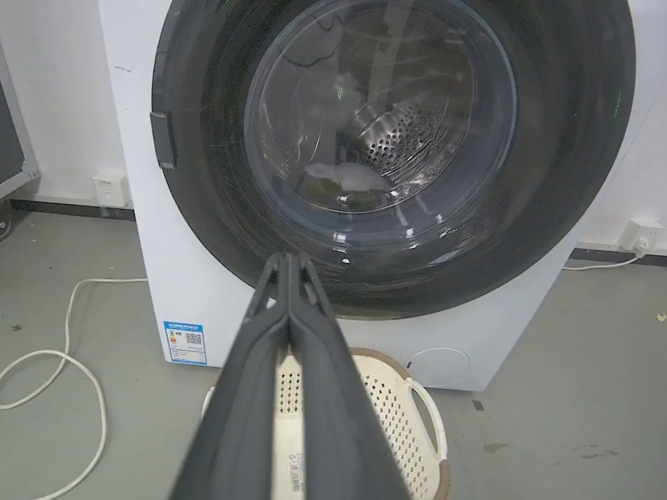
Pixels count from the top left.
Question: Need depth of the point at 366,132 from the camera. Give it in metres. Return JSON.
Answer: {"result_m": 0.432}

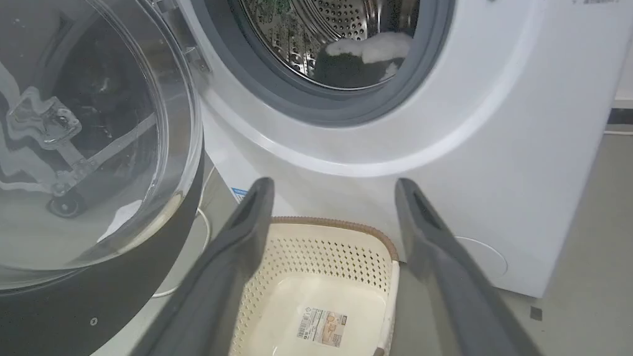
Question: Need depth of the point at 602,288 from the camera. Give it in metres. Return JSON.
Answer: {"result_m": 0.461}

